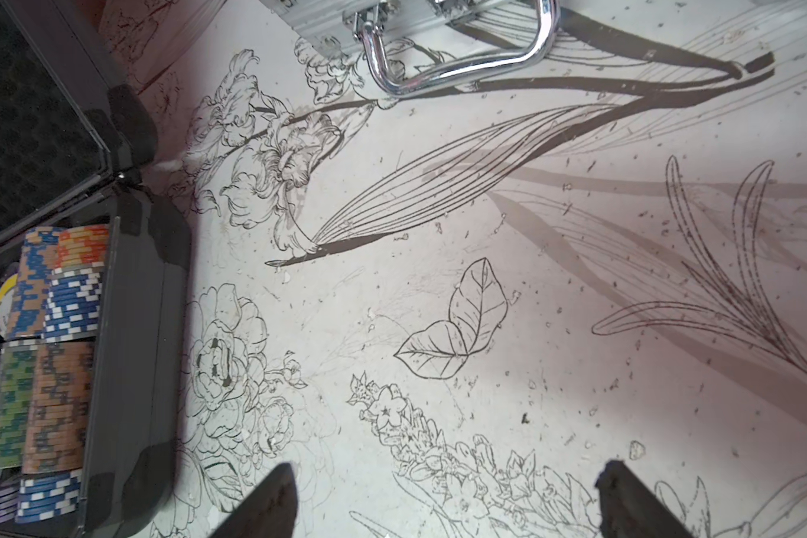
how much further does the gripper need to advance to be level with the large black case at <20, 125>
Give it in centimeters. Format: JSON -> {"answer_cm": 23.5}
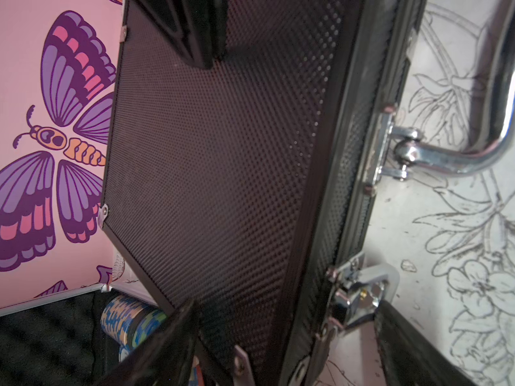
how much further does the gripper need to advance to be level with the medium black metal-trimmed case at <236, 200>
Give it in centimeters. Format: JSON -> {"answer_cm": 1.2}
